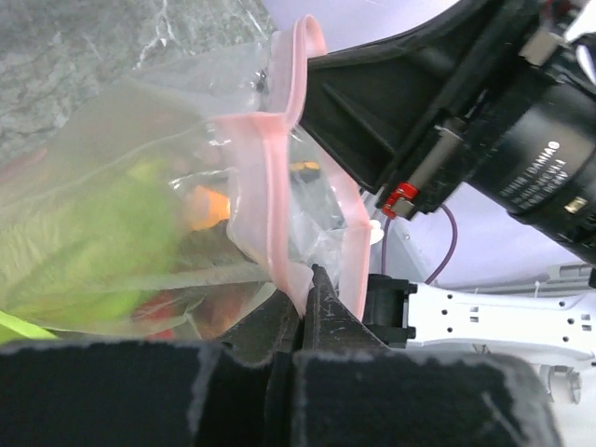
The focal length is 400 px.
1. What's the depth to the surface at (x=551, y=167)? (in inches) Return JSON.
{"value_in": 5.5}
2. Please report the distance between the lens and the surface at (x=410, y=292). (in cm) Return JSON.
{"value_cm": 42.3}
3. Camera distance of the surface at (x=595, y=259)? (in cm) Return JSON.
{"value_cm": 15.9}
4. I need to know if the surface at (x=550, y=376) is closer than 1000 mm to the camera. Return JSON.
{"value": true}
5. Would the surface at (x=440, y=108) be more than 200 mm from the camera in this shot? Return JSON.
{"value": false}
